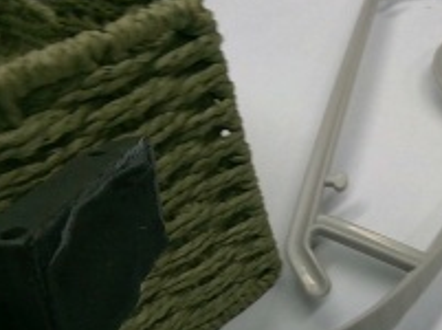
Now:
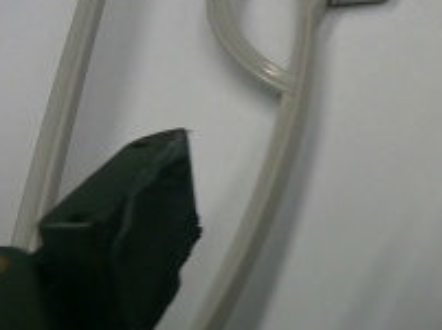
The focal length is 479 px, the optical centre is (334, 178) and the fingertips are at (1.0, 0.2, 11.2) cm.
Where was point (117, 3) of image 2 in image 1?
[362, 65]
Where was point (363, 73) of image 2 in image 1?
out of view
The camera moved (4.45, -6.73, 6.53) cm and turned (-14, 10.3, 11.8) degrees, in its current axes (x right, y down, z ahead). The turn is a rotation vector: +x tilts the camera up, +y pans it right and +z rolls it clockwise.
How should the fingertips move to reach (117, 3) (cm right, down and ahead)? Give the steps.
Same point in image 1: (362, 65)
Lens distortion: small
Without the rotation = (362, 65) rotated by (14, -10.3, -11.8) degrees = (235, -65)
Parallax in x = 235 - 117 = 118 px
Pixels from centre = 235 - 334 = -99 px
Depth = (focal length * move right - pixels from centre * move ahead) / parallax = (479 * 4.45 - (-99) * 6.53) / 118 = (2131.55 - (-646.47)) / 118 = 2778.02 / 118 = 23.5 cm
Right of the camera = (x - centre x) * depth / focal length = (117 - 334) * 23.5 / 479 = -10.6 cm
Down from the camera = (y - centre y) * depth / focal length = (3 - 178) * 23.5 / 479 = -8.6 cm
From the fingertips = (right, down, depth) - fingertips = (-10.6, -8.6, 23.5) - (1.0, 0.2, 11.2) = (-11.6, -8.8, 12.3) cm
Between the fingers? no
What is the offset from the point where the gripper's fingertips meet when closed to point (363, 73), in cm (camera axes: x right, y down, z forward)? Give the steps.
Same point in image 1: out of view, so can't triangulate
Estimated depth: about 19.5 cm
Right of the camera = (x - centre x) * depth / focal length = (363 - 334) * 19.5 / 479 = 1.2 cm
Down from the camera = (y - centre y) * depth / focal length = (73 - 178) * 19.5 / 479 = -4.3 cm
From the fingertips = (right, down, depth) - fingertips = (1.2, -4.3, 19.5) - (1.0, 0.2, 11.2) = (0.2, -4.5, 8.3) cm
Between the fingers? no
